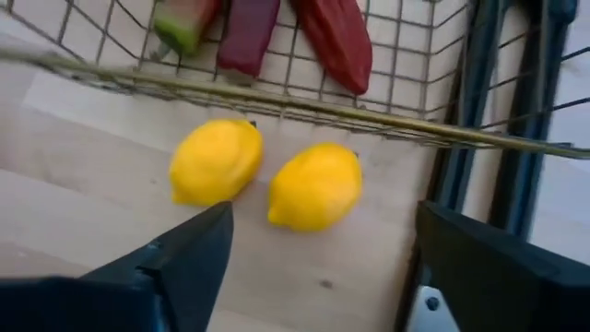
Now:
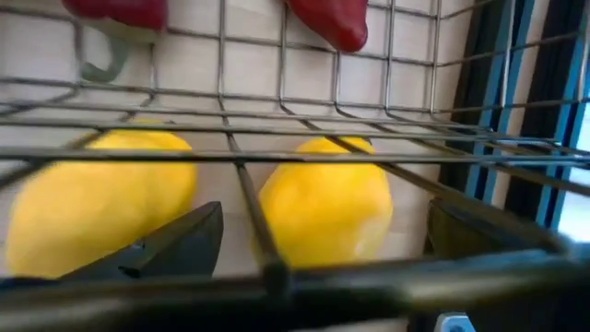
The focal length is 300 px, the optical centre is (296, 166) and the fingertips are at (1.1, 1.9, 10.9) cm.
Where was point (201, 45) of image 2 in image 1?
[273, 88]
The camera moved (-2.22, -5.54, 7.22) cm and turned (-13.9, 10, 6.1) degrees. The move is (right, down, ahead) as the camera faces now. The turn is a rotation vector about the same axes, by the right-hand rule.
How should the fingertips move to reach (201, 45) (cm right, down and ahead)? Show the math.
In image 1: (273, 88)
Lens distortion: small
Corrected for the turn = (273, 88) rotated by (13.9, -10, -6.1) degrees = (200, 5)
Parallax in y = 5 − 45 = -40 px
Pixels from centre = 5 − 166 = -161 px
Depth = (focal length × move down − pixels from centre × move ahead) / parallax = (300 × (-5.54) − (-161) × 7.22) / (-40) = (-1662 − (-1162.42)) / (-40) = -499.58 / (-40) = 12.5 cm
Right of the camera = (x − centre x) × depth / focal length = (201 − 296) × 12.5 / 300 = -4.0 cm
Down from the camera = (y − centre y) × depth / focal length = (45 − 166) × 12.5 / 300 = -5.0 cm
From the fingertips = (right, down, depth) − fingertips = (-4.0, -5.0, 12.5) − (1.1, 1.9, 10.9) = (-5.1, -6.9, 1.6) cm
Between the fingers? no
